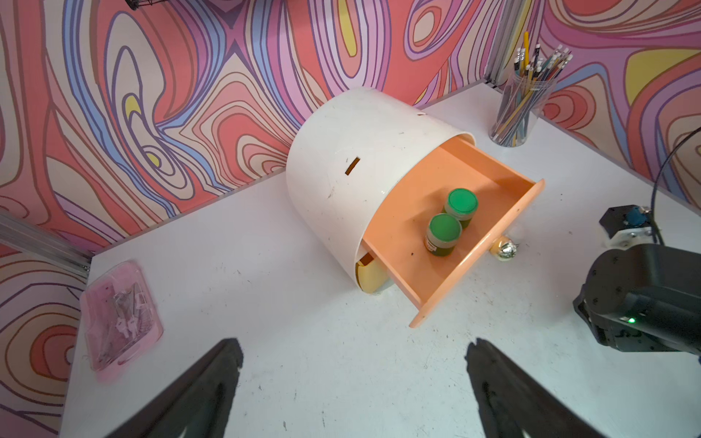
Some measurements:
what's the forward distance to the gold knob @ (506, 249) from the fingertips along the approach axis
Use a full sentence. In the gripper's forward direction, the gap from the tips to the gold knob @ (506, 249) measures 5.3 in.
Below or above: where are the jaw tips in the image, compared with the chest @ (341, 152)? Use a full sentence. The jaw tips appear below the chest @ (341, 152) in the image.
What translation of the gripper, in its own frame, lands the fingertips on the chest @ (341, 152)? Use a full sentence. The gripper-frame move from the fingertips to the chest @ (341, 152) is 0.5 in to the left, 0.8 in up and 8.8 in forward.
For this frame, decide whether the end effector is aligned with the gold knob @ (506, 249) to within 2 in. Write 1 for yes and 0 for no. 0
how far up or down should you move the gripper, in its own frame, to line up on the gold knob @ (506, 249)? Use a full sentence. The up/down offset of the gold knob @ (506, 249) from the tool axis, in the gripper's own frame, is 1.8 in down.
